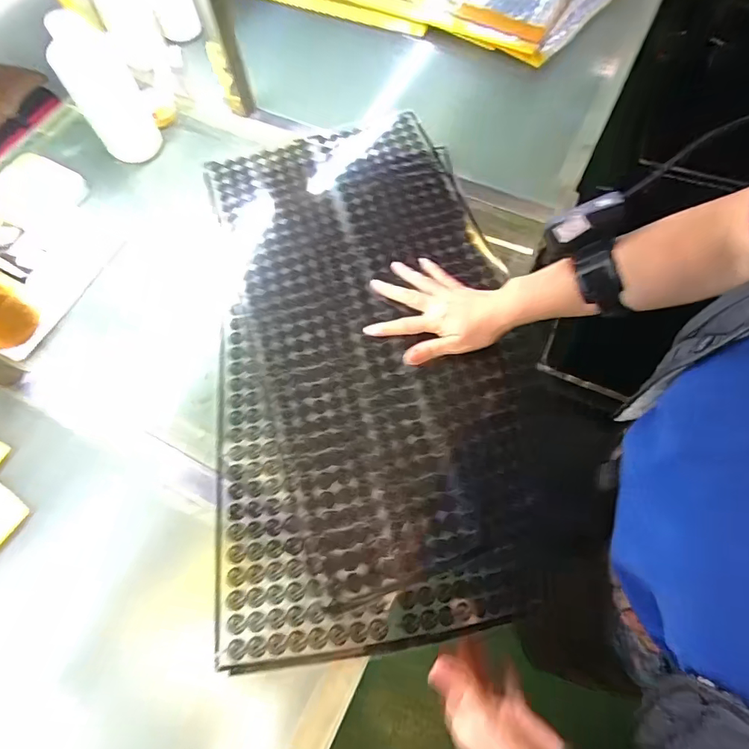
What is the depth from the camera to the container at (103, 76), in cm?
60.8
